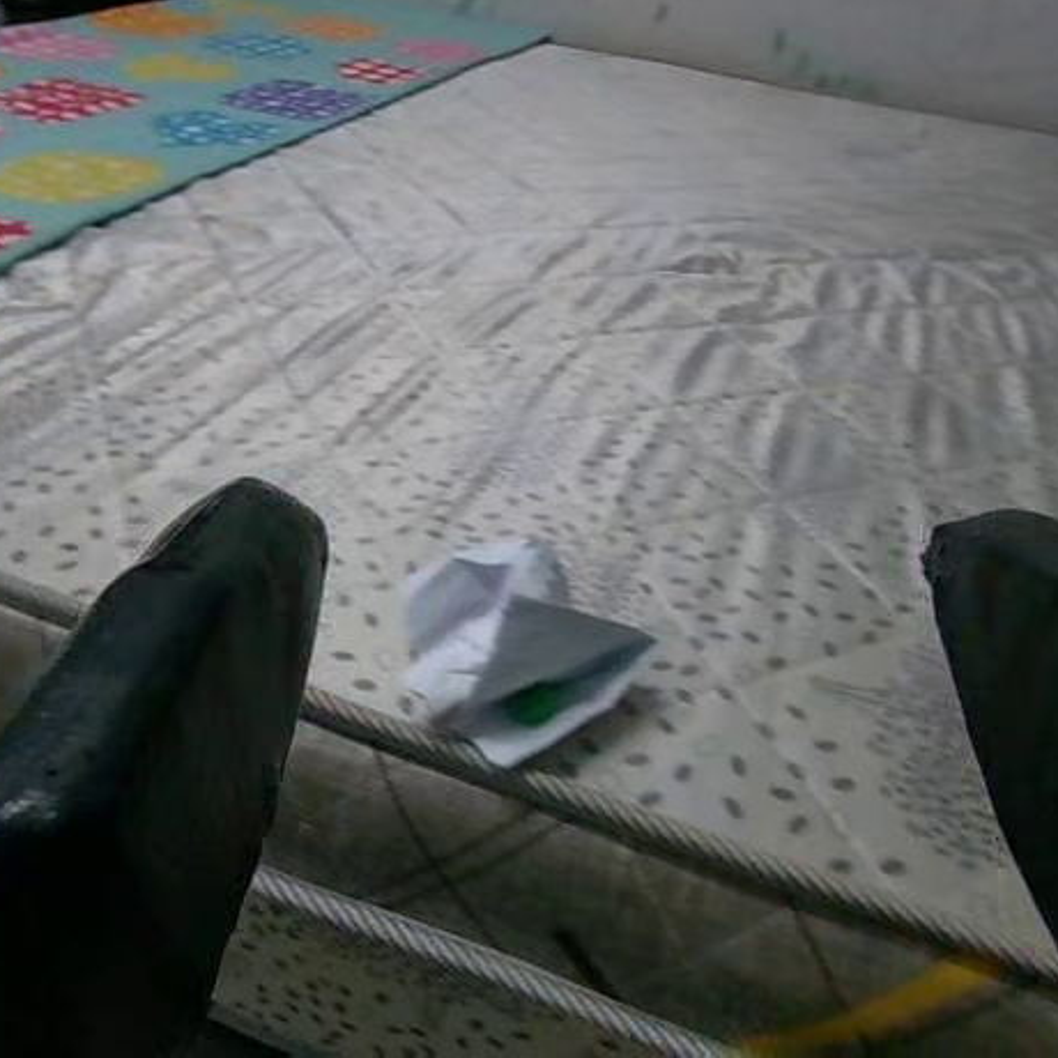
The paper is approximately 3 in in width.
The paper is at a depth of 13 in.
